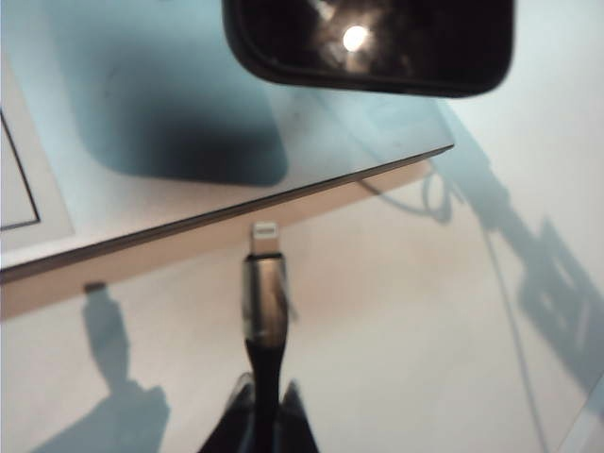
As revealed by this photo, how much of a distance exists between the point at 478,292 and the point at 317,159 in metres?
0.143

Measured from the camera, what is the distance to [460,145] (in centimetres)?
31.9

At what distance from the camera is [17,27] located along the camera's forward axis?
0.140m

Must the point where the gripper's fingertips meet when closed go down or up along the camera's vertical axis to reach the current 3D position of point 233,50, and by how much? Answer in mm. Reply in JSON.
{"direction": "up", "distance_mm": 79}

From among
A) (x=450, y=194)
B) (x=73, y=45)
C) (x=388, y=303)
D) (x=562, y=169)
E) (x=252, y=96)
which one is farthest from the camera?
(x=562, y=169)

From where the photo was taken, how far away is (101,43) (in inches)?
6.11

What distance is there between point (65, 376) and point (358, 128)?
0.548 ft

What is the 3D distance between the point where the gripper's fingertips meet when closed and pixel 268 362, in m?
0.011

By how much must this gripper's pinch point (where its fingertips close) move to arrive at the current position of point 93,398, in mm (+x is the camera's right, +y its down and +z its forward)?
(-58, 15, 38)

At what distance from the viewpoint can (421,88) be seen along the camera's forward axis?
0.116 meters

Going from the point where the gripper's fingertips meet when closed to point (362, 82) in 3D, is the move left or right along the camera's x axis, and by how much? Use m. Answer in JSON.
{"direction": "right", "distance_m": 0.023}

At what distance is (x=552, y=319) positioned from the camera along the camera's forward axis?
0.308m

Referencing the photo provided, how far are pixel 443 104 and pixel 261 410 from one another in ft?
0.967

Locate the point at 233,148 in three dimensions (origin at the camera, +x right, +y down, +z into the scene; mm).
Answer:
(-31, -32, 173)

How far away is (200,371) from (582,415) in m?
0.272

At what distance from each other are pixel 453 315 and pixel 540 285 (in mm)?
110

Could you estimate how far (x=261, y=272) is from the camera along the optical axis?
8.9 cm

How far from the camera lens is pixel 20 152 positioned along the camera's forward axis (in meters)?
0.127

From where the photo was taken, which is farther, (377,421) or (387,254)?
(387,254)

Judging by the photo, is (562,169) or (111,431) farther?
(562,169)

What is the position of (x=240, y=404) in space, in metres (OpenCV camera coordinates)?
(-0.014, 0.035, 0.086)

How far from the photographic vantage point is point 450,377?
228mm

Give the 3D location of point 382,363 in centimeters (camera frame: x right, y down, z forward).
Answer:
(3.5, 6.5, 20.5)

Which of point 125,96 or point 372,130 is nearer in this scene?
point 125,96

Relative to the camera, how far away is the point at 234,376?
0.161 metres

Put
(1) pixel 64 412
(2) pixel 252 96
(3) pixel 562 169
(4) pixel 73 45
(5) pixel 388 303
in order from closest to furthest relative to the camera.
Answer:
(1) pixel 64 412 < (4) pixel 73 45 < (2) pixel 252 96 < (5) pixel 388 303 < (3) pixel 562 169

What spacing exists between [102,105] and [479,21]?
0.400 feet
